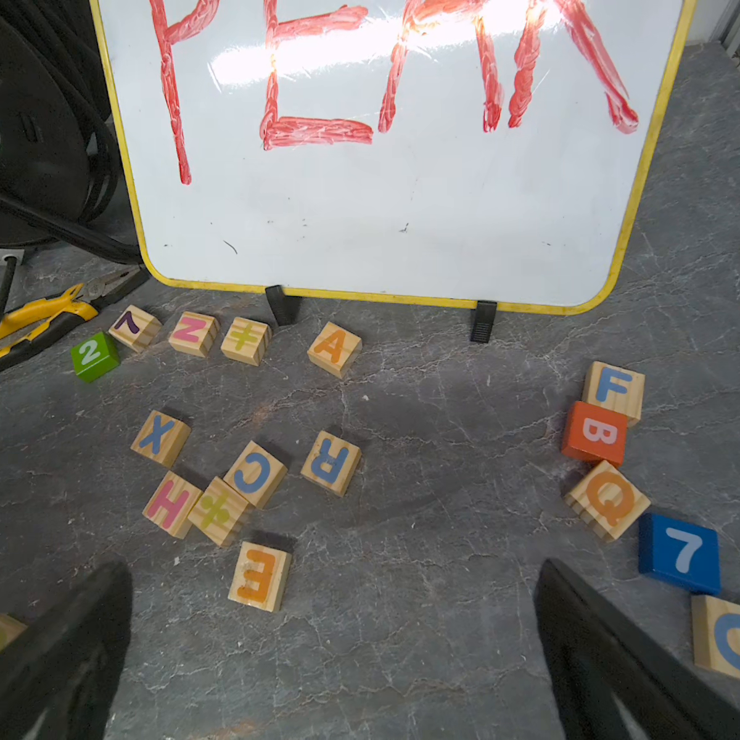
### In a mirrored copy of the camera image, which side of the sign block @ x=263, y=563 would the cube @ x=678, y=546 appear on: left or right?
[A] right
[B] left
[B] left

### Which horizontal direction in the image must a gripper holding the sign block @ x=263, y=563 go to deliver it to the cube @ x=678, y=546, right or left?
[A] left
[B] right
[B] right

